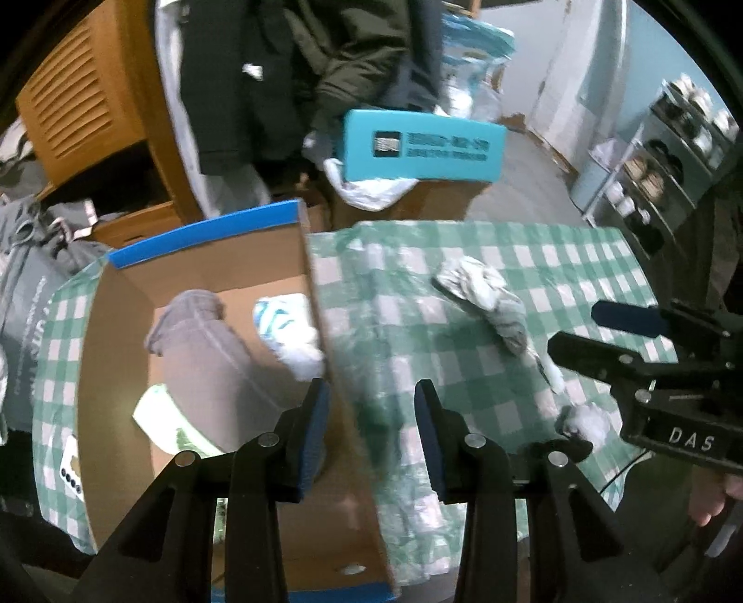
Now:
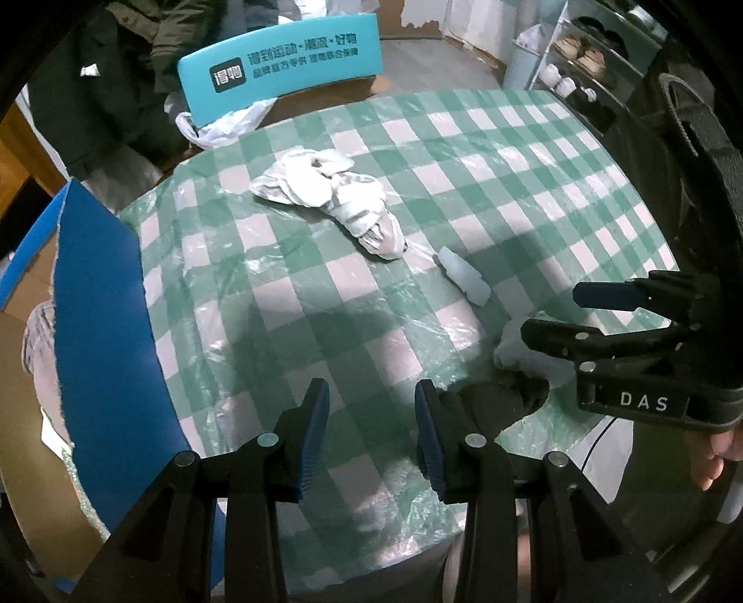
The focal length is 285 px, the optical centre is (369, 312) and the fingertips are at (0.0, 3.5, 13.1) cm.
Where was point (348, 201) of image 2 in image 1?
[505, 312]
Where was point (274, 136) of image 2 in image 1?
[443, 233]
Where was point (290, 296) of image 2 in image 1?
[456, 365]
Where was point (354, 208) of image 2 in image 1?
[509, 318]
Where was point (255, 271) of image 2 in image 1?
[434, 340]
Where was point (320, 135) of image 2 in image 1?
[474, 244]
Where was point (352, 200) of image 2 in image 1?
[508, 312]
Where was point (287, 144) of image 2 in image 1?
[451, 243]
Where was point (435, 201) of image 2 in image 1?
[540, 317]
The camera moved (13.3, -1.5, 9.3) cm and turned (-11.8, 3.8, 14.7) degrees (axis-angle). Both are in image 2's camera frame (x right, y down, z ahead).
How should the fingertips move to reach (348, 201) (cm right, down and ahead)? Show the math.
In image 1: (505, 312)
Lens distortion: too large to triangulate
Depth ~ 19.4 cm
Right of the camera ~ -1.5 cm
Down from the camera ~ -8.0 cm
From the fingertips = (right, down, depth) - fingertips = (-1.5, -8.0, 19.4) - (0.0, 3.5, 13.1) = (-1.5, -11.5, 6.3) cm
Is that point where the fingertips would close? no
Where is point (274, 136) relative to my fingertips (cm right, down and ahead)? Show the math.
In image 1: (443, 233)
Lens distortion: too large to triangulate
Depth ~ 23.9 cm
Right of the camera ~ -9.8 cm
Down from the camera ~ -18.0 cm
From the fingertips = (right, down, depth) - fingertips = (-9.8, -18.0, 23.9) - (0.0, 3.5, 13.1) = (-9.8, -21.5, 10.8) cm
Is that point where the fingertips would close? no
